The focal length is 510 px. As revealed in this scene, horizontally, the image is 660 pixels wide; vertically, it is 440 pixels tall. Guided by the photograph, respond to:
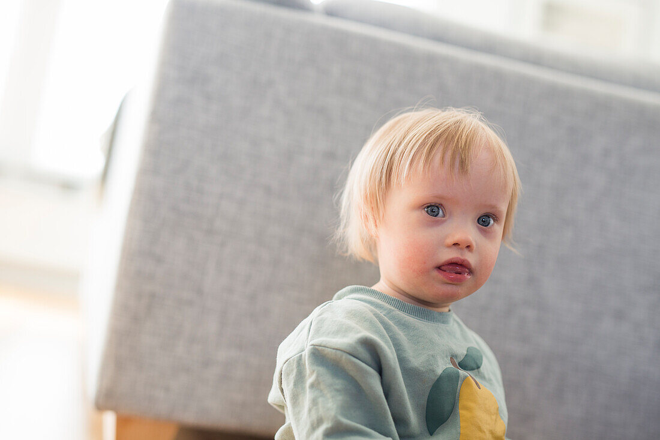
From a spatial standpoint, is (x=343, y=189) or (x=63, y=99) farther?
(x=63, y=99)

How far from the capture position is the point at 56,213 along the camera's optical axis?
2400 millimetres

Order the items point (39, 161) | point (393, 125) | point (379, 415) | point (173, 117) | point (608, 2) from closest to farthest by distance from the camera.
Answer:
1. point (379, 415)
2. point (393, 125)
3. point (173, 117)
4. point (39, 161)
5. point (608, 2)

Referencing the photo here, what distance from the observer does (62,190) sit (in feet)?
8.25

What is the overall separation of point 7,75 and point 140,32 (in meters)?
0.68

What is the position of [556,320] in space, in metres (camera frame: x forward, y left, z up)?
(0.77, -0.34, -0.15)

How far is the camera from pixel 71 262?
2359 millimetres

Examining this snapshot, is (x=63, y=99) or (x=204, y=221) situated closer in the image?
(x=204, y=221)

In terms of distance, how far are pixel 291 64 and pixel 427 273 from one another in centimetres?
38

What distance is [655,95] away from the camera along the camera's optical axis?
872 millimetres

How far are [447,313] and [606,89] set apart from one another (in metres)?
0.52

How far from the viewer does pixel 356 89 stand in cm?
75

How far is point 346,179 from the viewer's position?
2.43 ft

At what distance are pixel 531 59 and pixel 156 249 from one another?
666mm

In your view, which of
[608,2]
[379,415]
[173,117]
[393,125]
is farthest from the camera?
[608,2]

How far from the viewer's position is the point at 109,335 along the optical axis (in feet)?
2.16

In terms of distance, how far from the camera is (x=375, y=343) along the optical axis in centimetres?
45

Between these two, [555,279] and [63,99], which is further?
[63,99]

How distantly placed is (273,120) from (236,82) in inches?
2.9

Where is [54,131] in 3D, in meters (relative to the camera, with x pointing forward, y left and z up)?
(2.59, 1.40, 0.45)

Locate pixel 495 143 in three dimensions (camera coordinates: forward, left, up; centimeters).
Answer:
(53, -17, 8)

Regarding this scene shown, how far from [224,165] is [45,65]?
7.76 feet

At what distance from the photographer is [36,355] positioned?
4.03 ft
